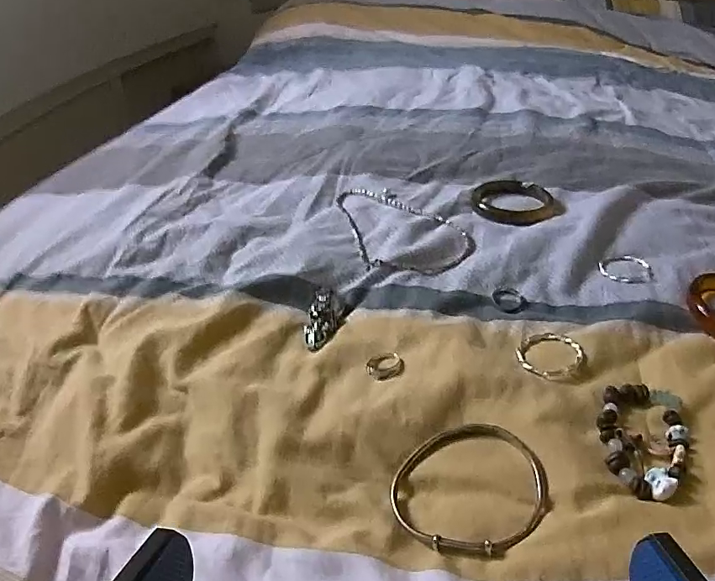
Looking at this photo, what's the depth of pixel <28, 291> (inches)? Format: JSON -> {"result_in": 16.4}
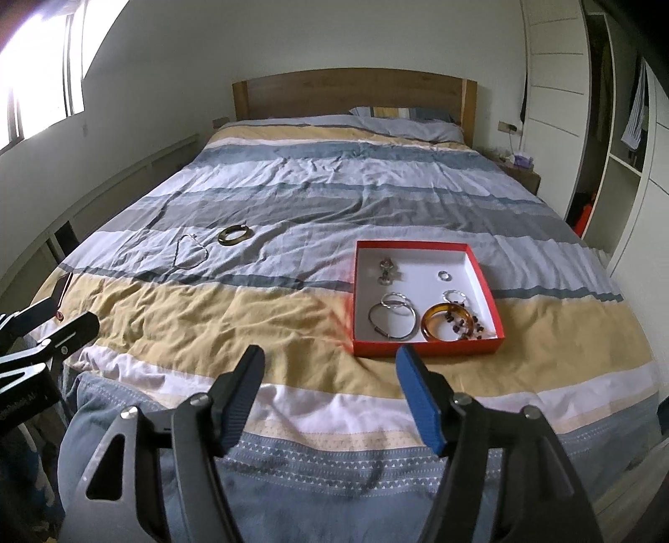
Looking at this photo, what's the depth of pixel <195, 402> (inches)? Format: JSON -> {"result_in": 2.8}
